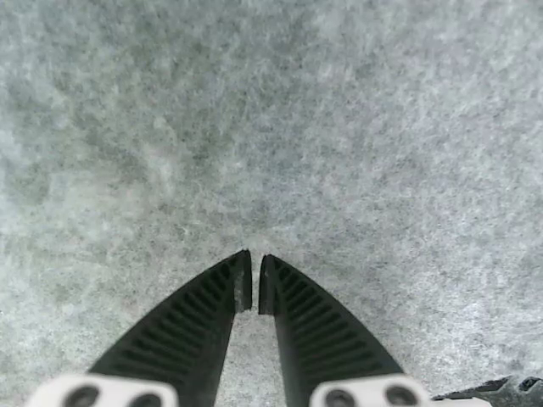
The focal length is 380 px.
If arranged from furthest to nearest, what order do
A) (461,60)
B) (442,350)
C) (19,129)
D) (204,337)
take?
(442,350) → (19,129) → (461,60) → (204,337)

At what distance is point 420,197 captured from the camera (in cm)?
14.9

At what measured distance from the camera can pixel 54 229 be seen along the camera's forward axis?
0.166 metres

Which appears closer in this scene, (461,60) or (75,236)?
(461,60)

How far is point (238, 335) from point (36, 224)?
10.2 centimetres

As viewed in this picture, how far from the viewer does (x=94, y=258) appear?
17.1 cm

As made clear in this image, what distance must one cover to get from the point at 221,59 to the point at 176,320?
0.085 metres

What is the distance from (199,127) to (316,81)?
4.5 centimetres

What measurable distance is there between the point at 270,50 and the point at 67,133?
0.269 ft

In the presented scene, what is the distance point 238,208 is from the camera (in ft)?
0.508

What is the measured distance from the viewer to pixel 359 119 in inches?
5.41

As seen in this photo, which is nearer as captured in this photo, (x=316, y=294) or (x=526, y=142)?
(x=316, y=294)

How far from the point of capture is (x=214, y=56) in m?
0.131

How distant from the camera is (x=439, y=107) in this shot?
0.134m

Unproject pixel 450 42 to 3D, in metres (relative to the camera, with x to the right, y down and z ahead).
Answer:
(0.059, -0.050, 0.124)

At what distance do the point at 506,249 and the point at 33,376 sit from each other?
0.803 ft

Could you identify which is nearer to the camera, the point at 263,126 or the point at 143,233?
the point at 263,126

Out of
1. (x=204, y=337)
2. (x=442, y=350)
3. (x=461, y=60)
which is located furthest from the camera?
(x=442, y=350)

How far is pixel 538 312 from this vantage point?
0.551ft

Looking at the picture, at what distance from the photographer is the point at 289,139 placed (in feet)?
0.464

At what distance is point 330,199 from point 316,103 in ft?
0.126

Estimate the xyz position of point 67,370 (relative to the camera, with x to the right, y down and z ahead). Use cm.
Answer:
(-10.7, 9.2, 20.7)

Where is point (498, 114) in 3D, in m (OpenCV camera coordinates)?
(0.080, -0.029, 0.134)
